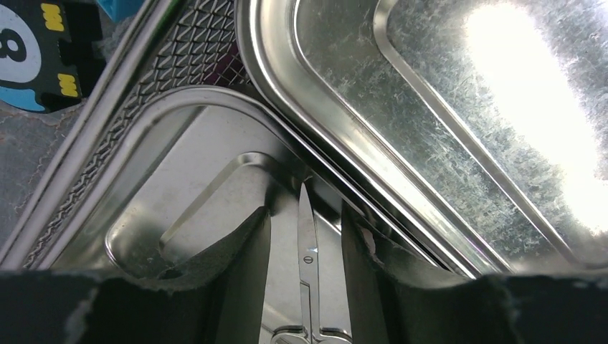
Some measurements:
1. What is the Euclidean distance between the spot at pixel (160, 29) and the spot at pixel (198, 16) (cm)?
1.7 cm
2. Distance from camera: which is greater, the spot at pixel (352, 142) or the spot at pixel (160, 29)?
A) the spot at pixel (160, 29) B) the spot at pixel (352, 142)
B)
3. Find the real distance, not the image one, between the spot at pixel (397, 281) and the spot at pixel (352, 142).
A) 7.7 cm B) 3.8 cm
A)
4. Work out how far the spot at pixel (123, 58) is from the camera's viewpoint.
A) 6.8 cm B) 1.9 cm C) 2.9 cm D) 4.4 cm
A)
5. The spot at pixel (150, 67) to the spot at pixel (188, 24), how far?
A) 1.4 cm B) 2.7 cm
A)
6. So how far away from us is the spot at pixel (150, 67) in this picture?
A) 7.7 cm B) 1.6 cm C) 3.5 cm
A)
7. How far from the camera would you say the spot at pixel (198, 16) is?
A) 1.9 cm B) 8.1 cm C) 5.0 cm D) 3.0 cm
B)
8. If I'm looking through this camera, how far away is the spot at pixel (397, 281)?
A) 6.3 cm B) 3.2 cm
A)
